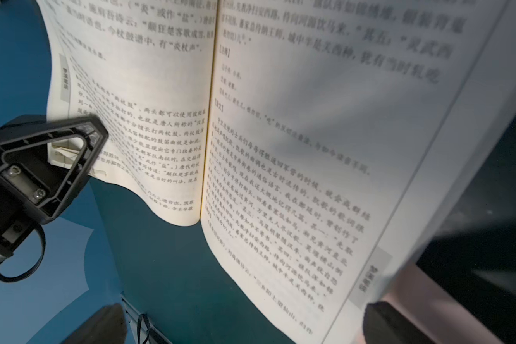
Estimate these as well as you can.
Q: If you traced a finger across the picture starting from its right side, would it hit the bright page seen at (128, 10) after the book?
A: yes
Q: Which side of the bright page needs a block so the book can't slide sideways into it, right or left, from the camera's view?
A: right
